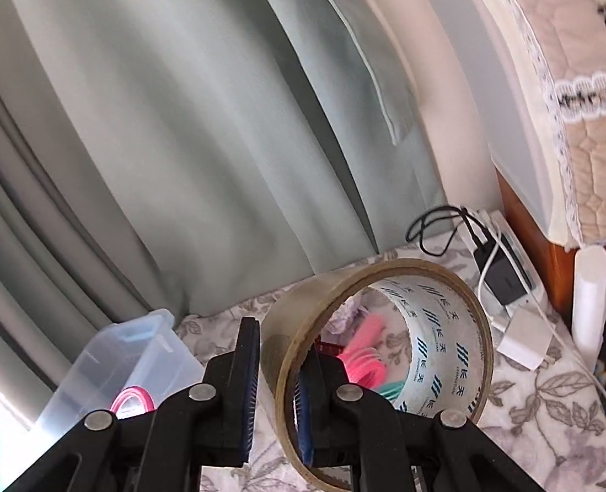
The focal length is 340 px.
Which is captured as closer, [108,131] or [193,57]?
[193,57]

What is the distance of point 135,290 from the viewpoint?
0.634 meters

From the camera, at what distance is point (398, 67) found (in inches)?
14.25

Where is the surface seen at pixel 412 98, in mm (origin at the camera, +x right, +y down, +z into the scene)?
(146, -188, 395)

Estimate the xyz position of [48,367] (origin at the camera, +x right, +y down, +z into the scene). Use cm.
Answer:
(-38.9, 19.6, 39.4)

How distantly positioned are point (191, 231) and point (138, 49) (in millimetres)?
302

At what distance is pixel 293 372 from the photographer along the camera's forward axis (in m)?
0.089

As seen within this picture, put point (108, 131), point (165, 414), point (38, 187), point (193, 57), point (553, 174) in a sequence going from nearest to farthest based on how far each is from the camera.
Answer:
point (165, 414)
point (553, 174)
point (193, 57)
point (108, 131)
point (38, 187)

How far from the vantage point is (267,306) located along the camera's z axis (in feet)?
1.991

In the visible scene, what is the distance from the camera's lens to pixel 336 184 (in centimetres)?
45.9

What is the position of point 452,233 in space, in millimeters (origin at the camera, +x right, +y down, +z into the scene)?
(239, -19, 507)

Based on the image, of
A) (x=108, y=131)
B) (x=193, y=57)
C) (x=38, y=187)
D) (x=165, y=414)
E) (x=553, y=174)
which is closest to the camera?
(x=165, y=414)

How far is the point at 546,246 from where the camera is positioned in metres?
0.290

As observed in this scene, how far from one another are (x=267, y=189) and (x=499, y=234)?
0.328 meters

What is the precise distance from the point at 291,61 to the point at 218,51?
0.299 ft

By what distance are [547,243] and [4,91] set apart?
0.846m

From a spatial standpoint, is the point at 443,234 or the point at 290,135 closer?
the point at 290,135

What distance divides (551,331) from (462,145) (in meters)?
0.289

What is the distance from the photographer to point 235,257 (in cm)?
57.1

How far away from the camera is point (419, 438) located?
68 millimetres

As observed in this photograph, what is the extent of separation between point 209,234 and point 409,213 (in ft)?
1.049

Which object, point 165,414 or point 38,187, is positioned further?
point 38,187

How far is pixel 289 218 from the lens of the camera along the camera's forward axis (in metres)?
0.498
